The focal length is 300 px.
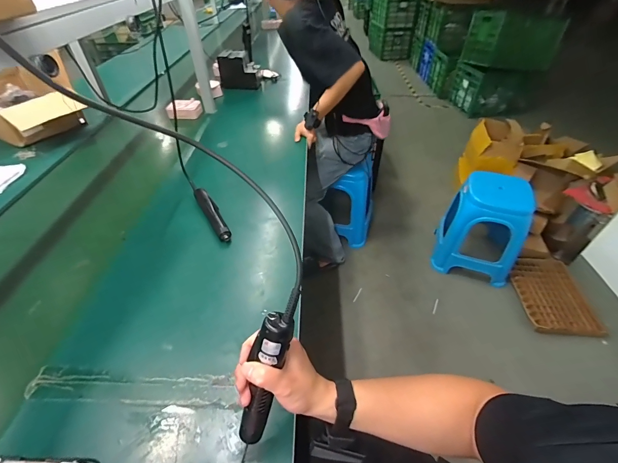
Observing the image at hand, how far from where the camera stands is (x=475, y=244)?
172.6 cm

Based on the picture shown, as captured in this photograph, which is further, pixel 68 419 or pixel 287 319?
pixel 68 419

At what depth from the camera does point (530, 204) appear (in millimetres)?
1322

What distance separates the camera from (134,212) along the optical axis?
31.42 inches

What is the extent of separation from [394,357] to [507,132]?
4.871ft

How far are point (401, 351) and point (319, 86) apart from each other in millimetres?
1137

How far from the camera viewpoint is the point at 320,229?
1.475 m

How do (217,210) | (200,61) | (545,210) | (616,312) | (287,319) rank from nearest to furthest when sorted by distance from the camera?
(287,319) < (217,210) < (200,61) < (616,312) < (545,210)

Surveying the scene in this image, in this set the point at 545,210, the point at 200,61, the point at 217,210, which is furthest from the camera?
the point at 545,210

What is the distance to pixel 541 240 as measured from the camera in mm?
1635

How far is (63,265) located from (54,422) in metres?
0.358

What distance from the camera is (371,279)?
63.18 inches

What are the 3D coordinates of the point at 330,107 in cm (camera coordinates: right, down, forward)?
(8.1, -46.8, 113.7)

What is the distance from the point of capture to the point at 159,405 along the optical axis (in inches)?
19.42

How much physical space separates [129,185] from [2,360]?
0.445 m

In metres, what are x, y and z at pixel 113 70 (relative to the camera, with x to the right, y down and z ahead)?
(-1.287, -1.067, 2.014)

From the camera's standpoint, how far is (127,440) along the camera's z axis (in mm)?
453

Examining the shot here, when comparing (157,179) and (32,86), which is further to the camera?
(32,86)

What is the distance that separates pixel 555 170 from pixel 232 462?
6.519ft

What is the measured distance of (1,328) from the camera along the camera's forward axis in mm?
605

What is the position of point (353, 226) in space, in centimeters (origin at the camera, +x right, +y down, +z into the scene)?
(24.5, -2.7, 167.1)

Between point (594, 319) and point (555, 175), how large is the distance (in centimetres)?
74.7

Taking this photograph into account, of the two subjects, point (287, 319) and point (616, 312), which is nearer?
point (287, 319)
